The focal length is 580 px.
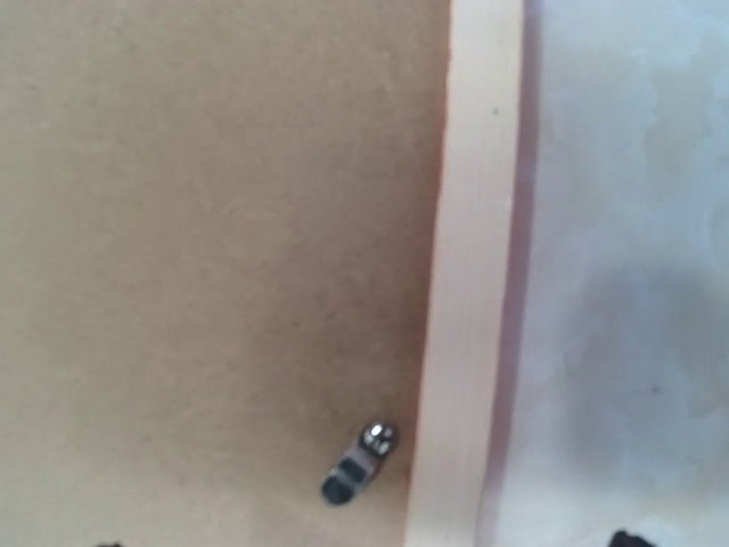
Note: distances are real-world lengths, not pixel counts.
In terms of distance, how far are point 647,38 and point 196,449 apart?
150 mm

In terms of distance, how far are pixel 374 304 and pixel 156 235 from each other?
0.186 feet

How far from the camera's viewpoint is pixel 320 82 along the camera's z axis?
0.437 feet

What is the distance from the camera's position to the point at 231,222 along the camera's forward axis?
0.136m

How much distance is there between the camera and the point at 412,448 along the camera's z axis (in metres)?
0.130

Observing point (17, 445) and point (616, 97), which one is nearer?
point (616, 97)

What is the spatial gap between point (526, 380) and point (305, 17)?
0.103 meters

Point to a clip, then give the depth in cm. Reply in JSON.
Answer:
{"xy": [360, 463], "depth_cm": 12.5}

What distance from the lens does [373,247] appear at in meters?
0.131

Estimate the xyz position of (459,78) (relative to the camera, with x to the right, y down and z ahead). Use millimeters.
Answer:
(21, -42, 119)

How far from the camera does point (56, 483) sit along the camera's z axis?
0.147 m

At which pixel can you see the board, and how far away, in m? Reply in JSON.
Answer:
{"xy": [218, 228], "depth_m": 0.136}

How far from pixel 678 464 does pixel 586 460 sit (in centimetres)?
2.3

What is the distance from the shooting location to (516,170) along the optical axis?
0.437ft

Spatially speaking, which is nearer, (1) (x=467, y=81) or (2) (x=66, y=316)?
(1) (x=467, y=81)

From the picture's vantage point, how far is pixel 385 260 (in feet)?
0.428

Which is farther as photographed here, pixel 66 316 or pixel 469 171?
pixel 66 316

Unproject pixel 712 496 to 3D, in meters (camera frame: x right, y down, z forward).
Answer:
(0.087, 0.054, 0.124)

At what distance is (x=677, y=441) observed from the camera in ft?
0.412
